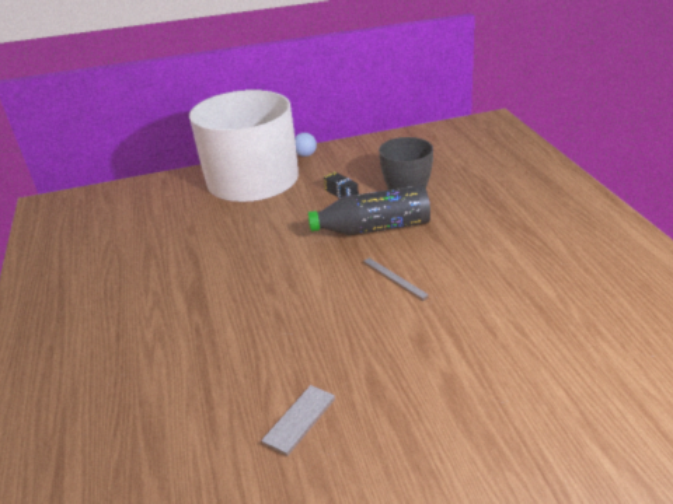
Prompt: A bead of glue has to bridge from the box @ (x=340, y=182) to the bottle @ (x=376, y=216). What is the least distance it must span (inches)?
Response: 2.2 in

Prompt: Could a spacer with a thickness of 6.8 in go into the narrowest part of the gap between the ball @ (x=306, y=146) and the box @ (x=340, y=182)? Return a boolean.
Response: False

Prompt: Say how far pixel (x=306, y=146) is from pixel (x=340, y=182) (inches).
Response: 6.1 in

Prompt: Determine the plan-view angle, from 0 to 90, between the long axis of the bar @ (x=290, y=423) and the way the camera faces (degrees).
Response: 37 deg

